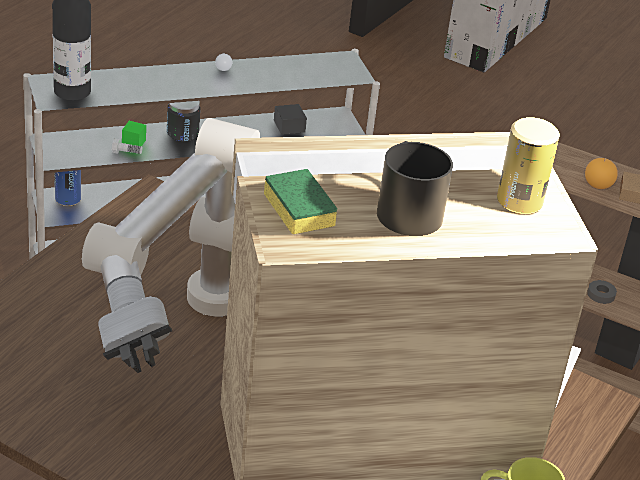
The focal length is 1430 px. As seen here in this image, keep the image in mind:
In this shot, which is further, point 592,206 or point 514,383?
point 592,206

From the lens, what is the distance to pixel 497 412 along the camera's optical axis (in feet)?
6.844

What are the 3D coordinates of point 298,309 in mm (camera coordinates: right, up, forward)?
(-29, -92, 1892)

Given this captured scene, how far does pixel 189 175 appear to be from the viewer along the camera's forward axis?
2.249 meters

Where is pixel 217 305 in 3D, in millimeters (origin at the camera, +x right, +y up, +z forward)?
(-173, -110, 2401)

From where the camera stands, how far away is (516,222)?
6.447 feet

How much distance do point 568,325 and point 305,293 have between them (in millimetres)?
393

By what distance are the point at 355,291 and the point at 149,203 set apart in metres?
0.497

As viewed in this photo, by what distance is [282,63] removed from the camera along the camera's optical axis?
363.2cm

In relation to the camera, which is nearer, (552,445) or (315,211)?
(315,211)

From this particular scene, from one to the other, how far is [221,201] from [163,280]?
25.3 cm

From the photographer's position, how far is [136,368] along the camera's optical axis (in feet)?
7.039

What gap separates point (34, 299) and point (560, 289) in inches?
36.65

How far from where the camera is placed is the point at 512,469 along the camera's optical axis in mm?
2095

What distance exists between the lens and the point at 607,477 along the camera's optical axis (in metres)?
3.535

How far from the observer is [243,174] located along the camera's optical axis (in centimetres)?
204.5

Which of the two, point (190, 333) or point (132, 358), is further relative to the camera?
point (190, 333)
